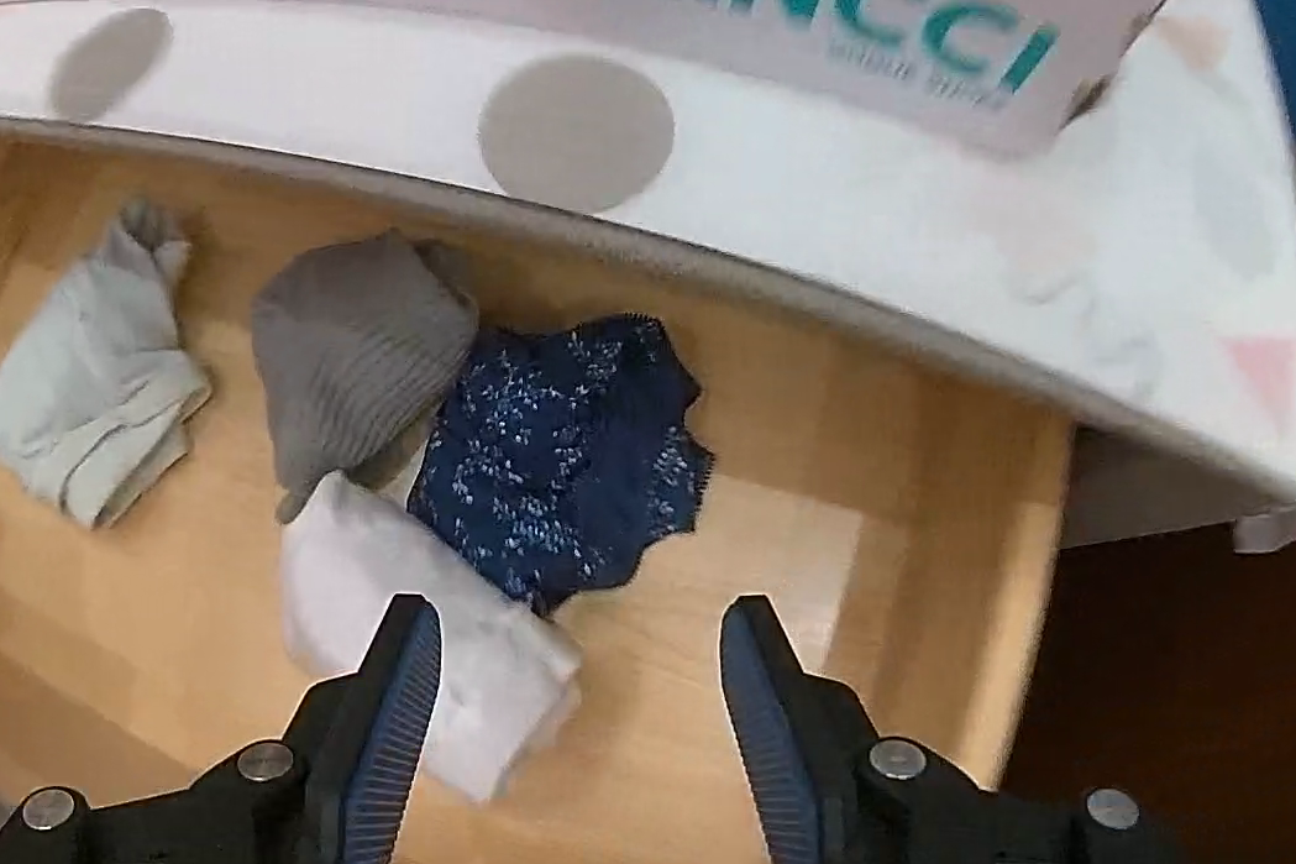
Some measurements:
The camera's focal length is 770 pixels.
Q: Planning a pinch grasp: is the patterned cloth @ column 566, row 457 narrower than the 100 millimeters finger gap?
A: yes
